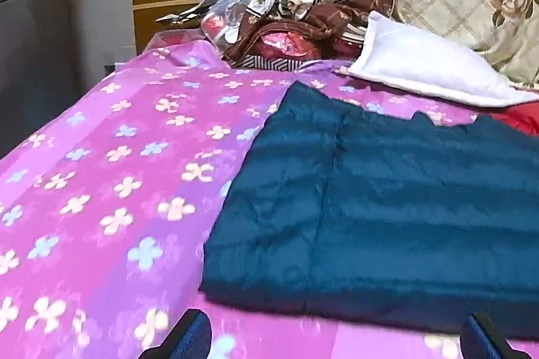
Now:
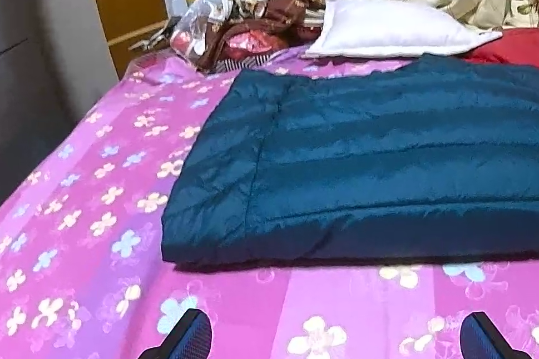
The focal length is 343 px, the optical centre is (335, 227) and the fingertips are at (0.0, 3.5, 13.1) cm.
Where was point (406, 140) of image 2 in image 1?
[478, 219]
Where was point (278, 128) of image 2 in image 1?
[343, 170]
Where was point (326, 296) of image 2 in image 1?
[373, 358]
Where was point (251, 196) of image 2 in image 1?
[315, 247]
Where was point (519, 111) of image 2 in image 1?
out of view
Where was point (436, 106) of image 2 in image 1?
[503, 186]
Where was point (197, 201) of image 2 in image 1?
[251, 236]
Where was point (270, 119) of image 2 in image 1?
[331, 155]
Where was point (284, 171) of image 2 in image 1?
[351, 226]
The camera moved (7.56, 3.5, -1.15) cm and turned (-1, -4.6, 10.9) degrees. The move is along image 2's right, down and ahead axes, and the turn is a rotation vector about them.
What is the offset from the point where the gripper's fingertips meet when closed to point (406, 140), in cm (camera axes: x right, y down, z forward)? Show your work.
Same point in image 1: (478, 219)
Lens distortion: small
Without the rotation = (478, 219) rotated by (1, 4.6, -10.9) degrees = (507, 182)
Shift in x = 507 − 406 = 101 px
Pixels from centre = 507 − 335 = 172 px
Depth = (focal length × move right − pixels from centre × move ahead) ÷ shift = (343 × 7.56 − 172 × (-1.15)) ÷ 101 = (2593.08 − (-197.8)) ÷ 101 = 2790.88 ÷ 101 = 27.6 cm
Right of the camera ≈ 5.9 cm
Down from the camera ≈ -7.3 cm
Offset = (right, down, depth) − fingertips = (5.9, -7.3, 27.6) − (0.0, 3.5, 13.1) = (5.9, -10.8, 14.5) cm
Would the fingertips close on that exact spot? no
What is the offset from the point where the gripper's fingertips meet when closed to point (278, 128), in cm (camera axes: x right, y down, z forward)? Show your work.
Same point in image 1: (343, 170)
Lens distortion: small
Without the rotation = (343, 170) rotated by (1, 4.6, -10.9) degrees = (359, 161)
Shift in x = 359 − 278 = 81 px
Pixels from centre = 359 − 335 = 24 px
Depth = (focal length × move right − pixels from centre × move ahead) ÷ shift = (343 × 7.56 − 24 × (-1.15)) ÷ 81 = (2593.08 − (-27.6)) ÷ 81 = 2620.68 ÷ 81 = 32.4 cm
Right of the camera ≈ -5.5 cm
Down from the camera ≈ -9.8 cm
Offset = (right, down, depth) − fingertips = (-5.5, -9.8, 32.4) − (0.0, 3.5, 13.1) = (-5.5, -13.3, 19.3) cm
Would the fingertips close on that exact spot? no
